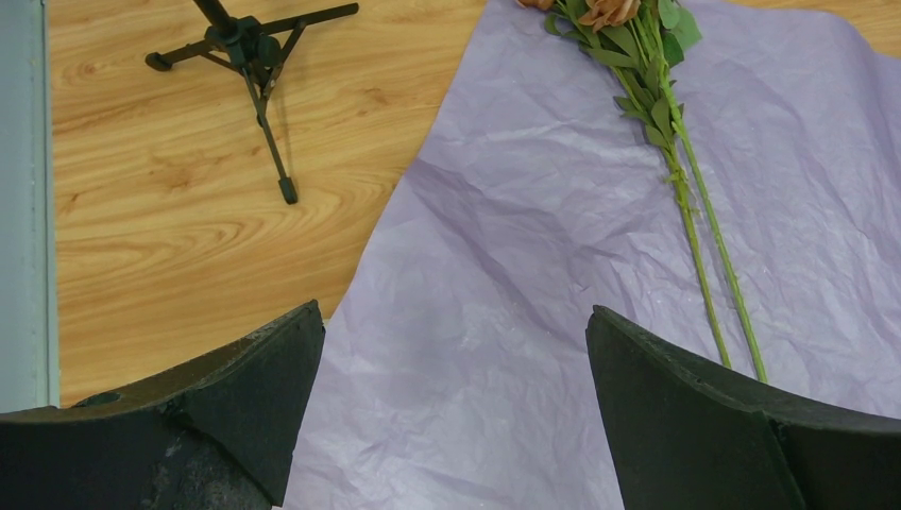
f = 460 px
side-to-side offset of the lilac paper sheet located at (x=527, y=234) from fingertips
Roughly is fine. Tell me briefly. Probably 5 cm to the right.
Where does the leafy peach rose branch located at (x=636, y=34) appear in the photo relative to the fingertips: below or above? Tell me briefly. The leafy peach rose branch located at (x=636, y=34) appears above the fingertips in the photo.
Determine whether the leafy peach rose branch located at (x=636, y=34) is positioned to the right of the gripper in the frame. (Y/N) Y
